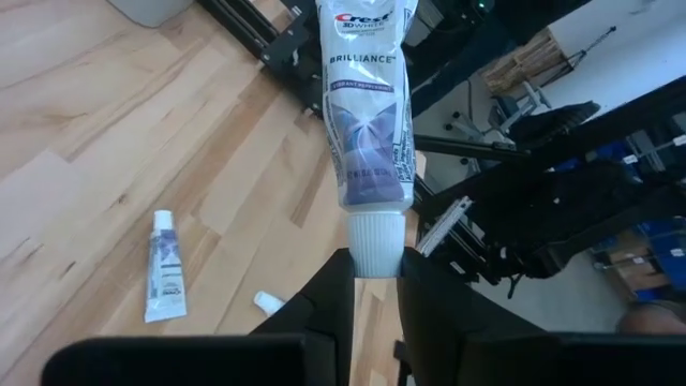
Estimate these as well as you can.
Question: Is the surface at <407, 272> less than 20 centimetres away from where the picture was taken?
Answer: Yes.

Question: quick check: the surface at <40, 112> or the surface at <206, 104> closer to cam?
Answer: The surface at <40, 112>.

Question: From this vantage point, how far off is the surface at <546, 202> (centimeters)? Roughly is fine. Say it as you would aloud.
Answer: One hundred seventy-two centimetres.

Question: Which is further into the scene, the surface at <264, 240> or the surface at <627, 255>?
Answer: The surface at <627, 255>.

